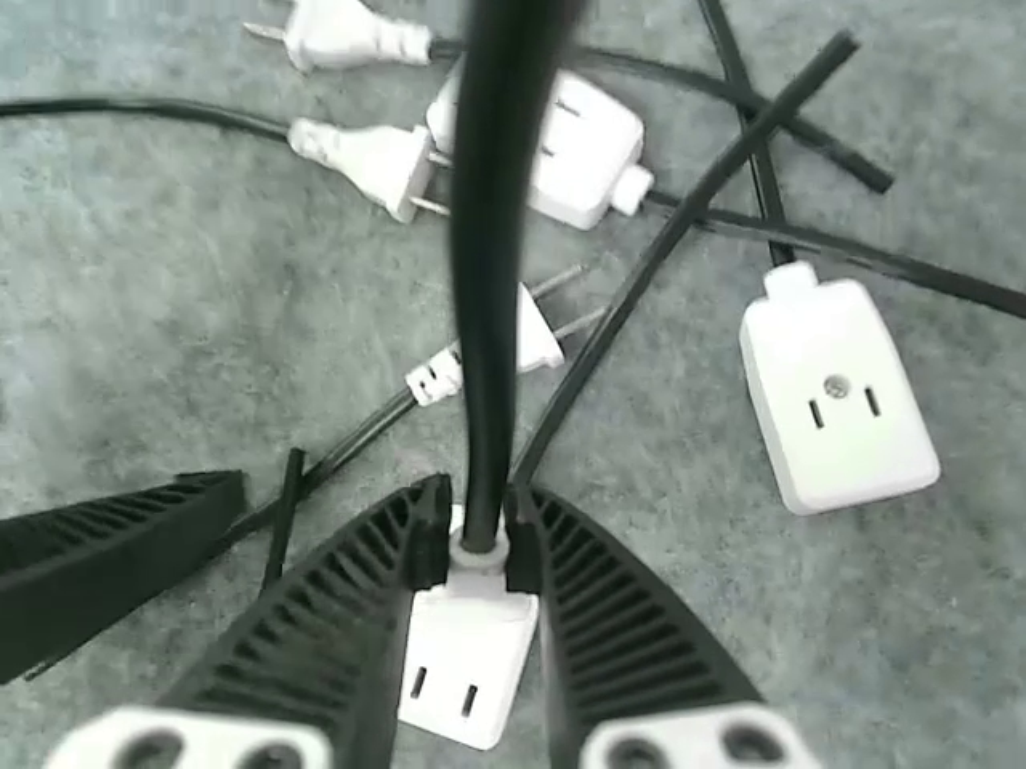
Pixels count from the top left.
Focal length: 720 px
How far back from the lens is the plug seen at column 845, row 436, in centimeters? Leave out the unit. 15.5
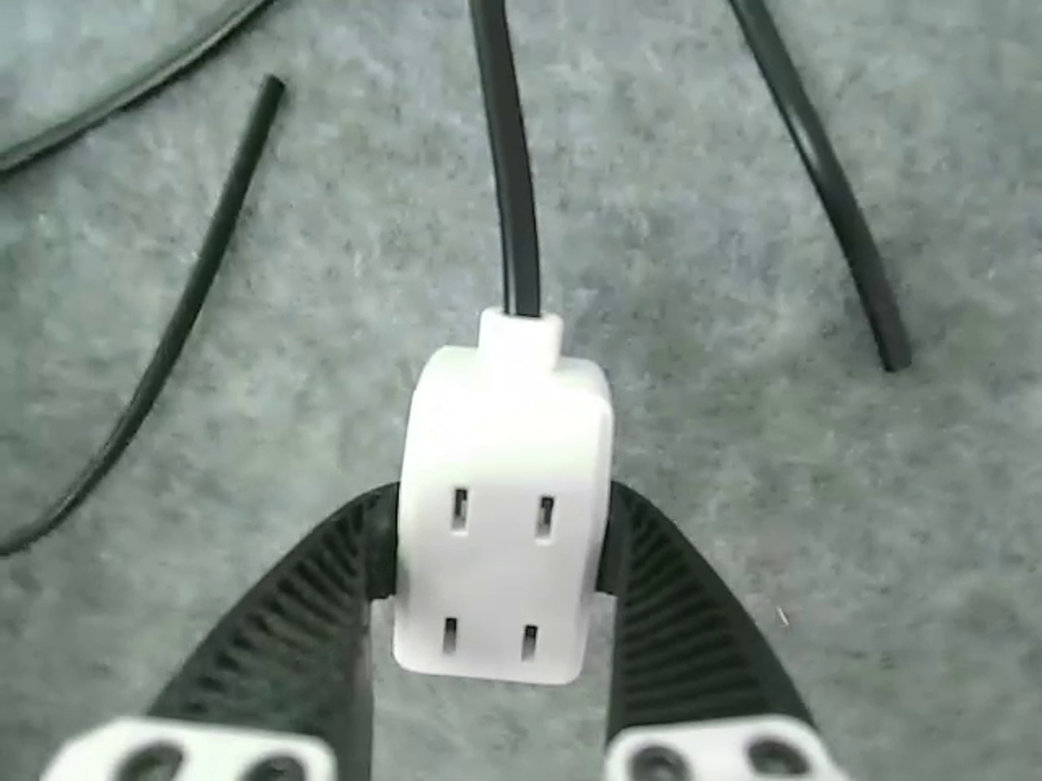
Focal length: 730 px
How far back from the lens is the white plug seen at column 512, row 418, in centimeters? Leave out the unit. 11.0
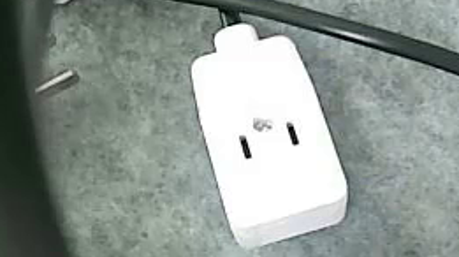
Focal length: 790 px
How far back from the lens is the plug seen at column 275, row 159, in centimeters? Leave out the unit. 19.2
